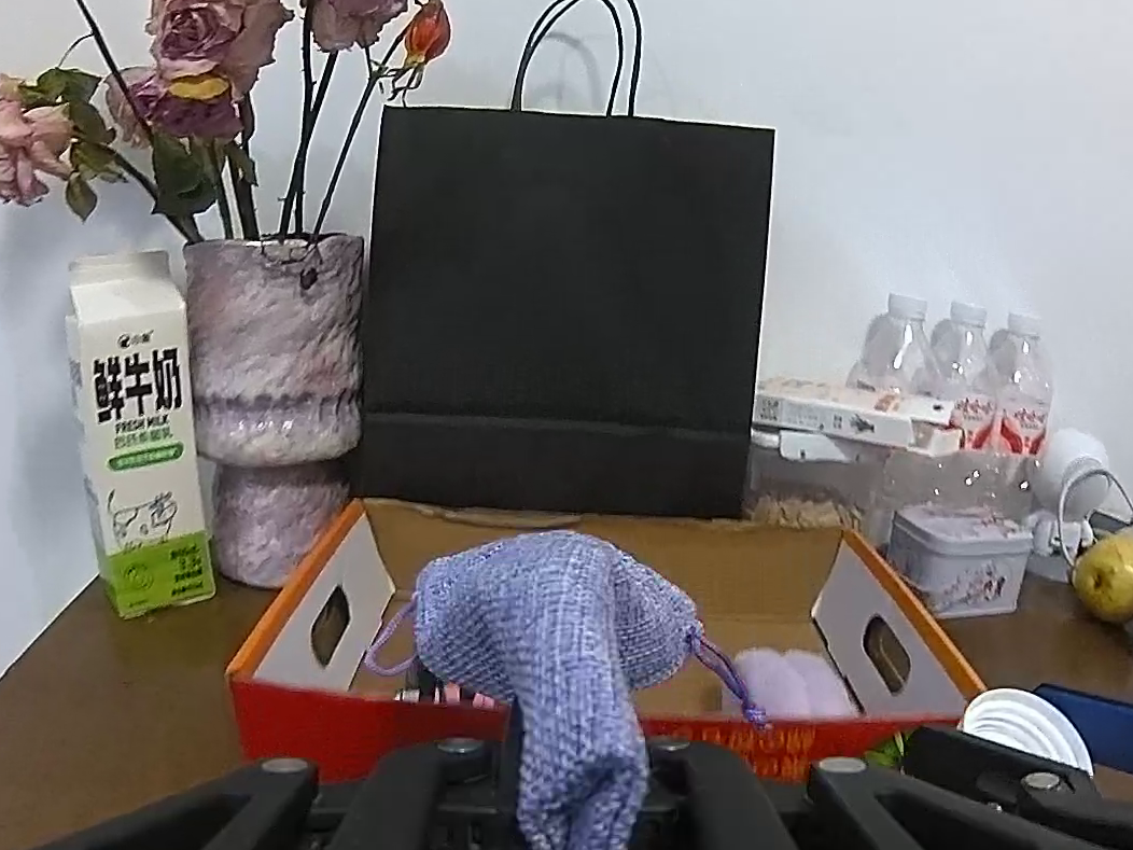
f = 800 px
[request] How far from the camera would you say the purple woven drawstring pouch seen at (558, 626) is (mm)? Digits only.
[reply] 124
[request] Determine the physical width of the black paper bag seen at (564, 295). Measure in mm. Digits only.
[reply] 249
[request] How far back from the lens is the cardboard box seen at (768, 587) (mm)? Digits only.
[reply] 526
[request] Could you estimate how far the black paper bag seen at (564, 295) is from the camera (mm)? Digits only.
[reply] 491
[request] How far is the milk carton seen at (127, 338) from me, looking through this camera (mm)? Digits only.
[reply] 431
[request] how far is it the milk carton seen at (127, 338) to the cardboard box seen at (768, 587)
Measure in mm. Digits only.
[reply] 443
